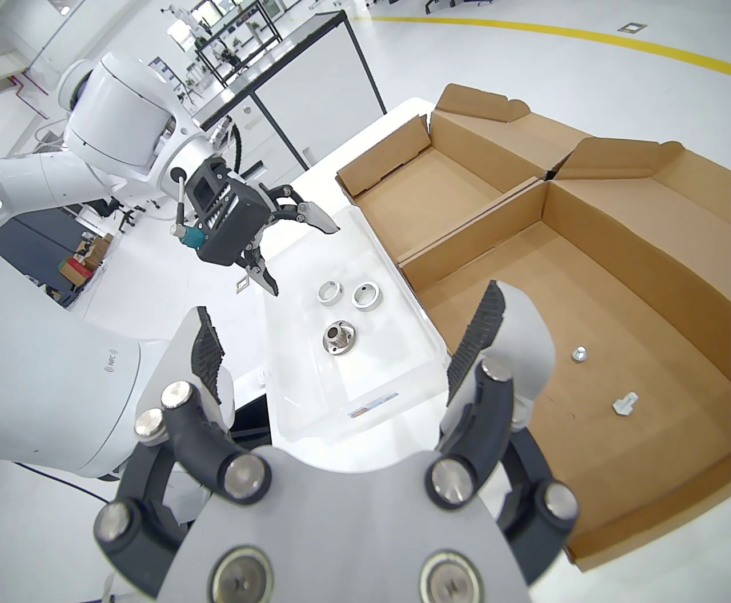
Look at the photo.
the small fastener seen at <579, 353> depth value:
26.7 cm
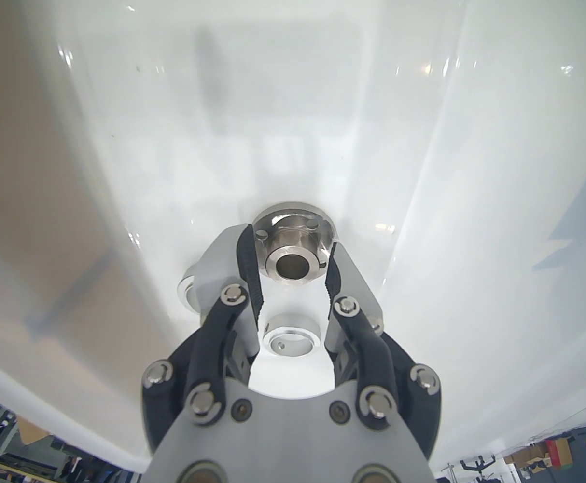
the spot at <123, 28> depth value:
8.8 cm
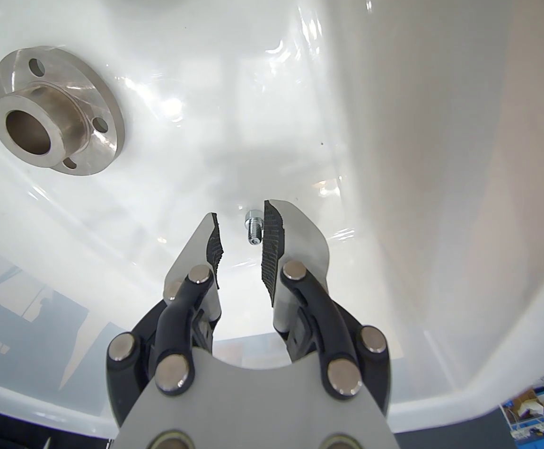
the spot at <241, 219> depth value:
14.3 cm
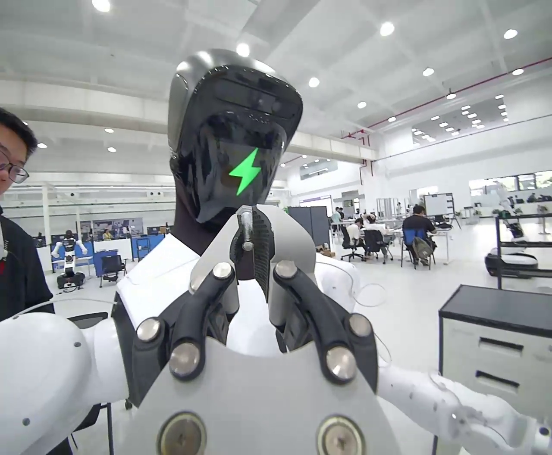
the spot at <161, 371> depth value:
6.0 cm
